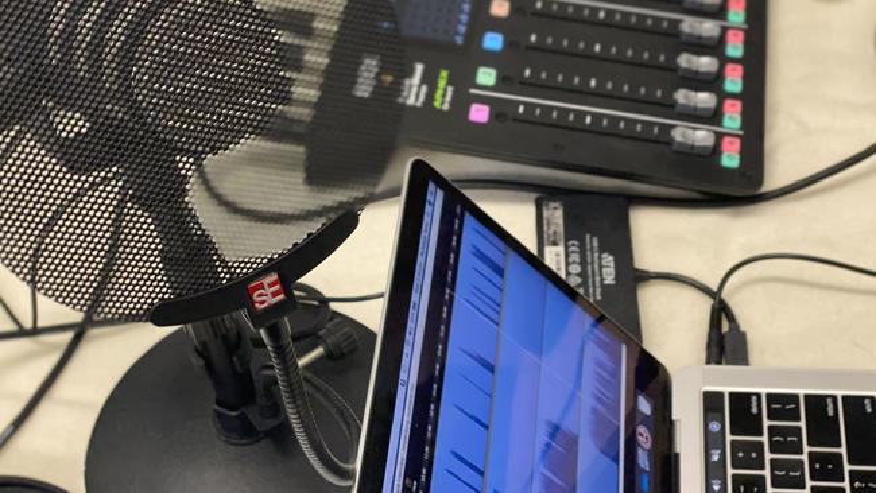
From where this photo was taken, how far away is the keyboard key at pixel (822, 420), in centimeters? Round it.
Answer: 95
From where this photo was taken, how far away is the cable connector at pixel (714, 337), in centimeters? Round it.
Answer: 100
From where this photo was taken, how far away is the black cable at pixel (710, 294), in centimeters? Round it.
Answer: 103
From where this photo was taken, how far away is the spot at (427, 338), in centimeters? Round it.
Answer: 83
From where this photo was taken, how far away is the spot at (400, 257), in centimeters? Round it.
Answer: 83
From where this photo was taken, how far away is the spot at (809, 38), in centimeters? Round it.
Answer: 117
